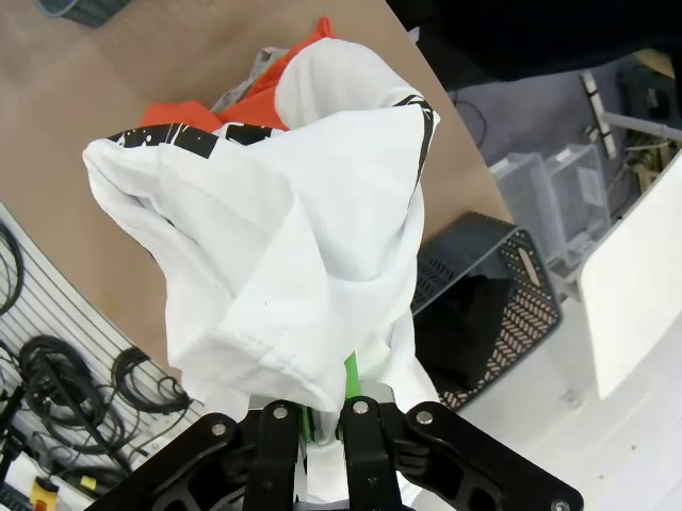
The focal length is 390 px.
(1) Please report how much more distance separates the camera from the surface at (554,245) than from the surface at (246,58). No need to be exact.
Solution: 48 inches
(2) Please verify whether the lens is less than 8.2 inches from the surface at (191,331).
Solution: yes
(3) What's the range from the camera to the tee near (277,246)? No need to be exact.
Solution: 4 inches
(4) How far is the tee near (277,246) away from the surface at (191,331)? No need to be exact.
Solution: 2 inches
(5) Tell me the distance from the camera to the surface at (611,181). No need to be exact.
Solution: 68 inches
